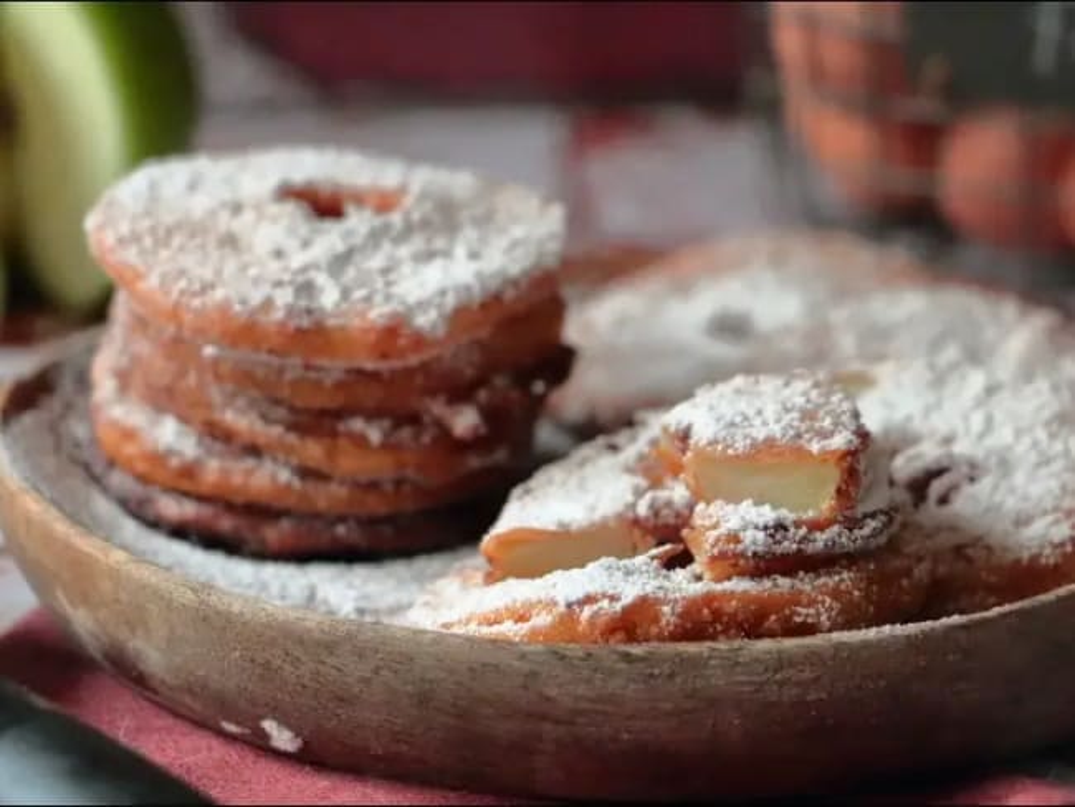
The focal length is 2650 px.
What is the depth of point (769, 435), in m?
0.403
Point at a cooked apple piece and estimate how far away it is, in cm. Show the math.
Pixel: (768, 445)
Edges: (662, 432), (860, 457)
Apparent size = √((860 − 662)² + (457 − 432)²) = 200 px
Actual size ≈ 3.1 cm
Distance = focal length × actual size ÷ apparent size = 2650 × 3.1 ÷ 200 = 41.1 cm
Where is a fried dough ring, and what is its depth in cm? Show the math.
Pixel: (682, 601)
Edges: (414, 615), (925, 591)
Apparent size = √((925 − 414)² + (615 − 591)²) = 512 px
Actual size ≈ 7.5 cm
Distance = focal length × actual size ÷ apparent size = 2650 × 7.5 ÷ 512 = 38.8 cm
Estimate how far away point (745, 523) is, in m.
0.393
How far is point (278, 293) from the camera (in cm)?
44.6
